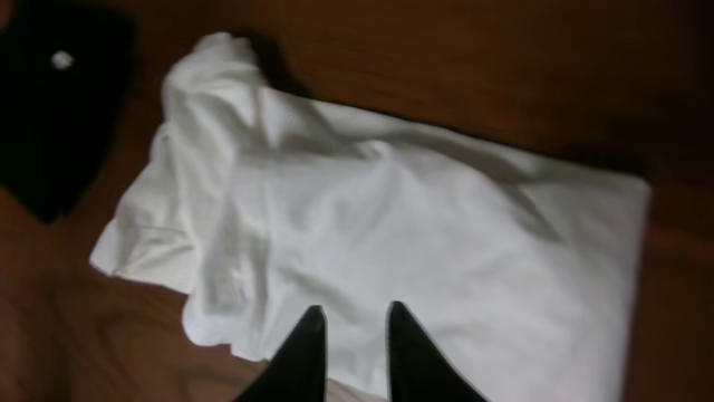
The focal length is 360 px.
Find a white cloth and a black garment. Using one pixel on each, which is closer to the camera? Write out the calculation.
White cloth: at (304, 202), depth ≈ 26.1 cm
Black garment: at (58, 102), depth ≈ 34.5 cm
Compare the depths: 26.1 < 34.5
Answer: white cloth
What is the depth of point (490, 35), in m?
0.24
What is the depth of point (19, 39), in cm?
37.6
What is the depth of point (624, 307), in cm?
19.6
